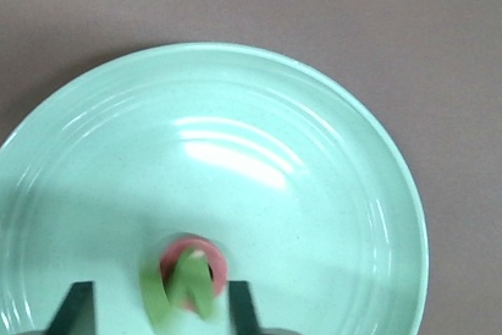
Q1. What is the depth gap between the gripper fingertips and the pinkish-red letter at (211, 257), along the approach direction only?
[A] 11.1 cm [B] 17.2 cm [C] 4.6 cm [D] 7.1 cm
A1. C

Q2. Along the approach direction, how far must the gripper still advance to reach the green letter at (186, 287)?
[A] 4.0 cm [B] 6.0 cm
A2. A

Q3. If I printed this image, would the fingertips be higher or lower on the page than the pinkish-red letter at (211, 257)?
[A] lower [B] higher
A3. A

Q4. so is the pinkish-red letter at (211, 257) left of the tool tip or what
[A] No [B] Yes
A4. A

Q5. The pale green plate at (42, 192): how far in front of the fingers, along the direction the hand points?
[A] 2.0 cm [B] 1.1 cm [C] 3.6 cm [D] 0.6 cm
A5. C

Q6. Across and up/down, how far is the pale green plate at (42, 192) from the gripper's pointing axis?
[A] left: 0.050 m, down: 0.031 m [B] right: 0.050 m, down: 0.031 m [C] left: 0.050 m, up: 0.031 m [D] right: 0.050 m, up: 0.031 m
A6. C

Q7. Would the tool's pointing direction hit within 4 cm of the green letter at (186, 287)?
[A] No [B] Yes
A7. B

